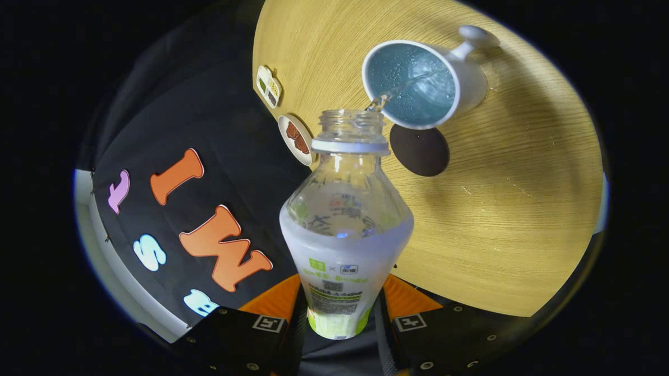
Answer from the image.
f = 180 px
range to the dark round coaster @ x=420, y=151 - 10.3 in
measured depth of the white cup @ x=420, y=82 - 6.6 in
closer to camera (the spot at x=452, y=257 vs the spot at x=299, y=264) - The spot at x=299, y=264
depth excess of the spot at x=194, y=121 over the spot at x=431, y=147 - 14.3 in
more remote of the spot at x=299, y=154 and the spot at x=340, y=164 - The spot at x=299, y=154
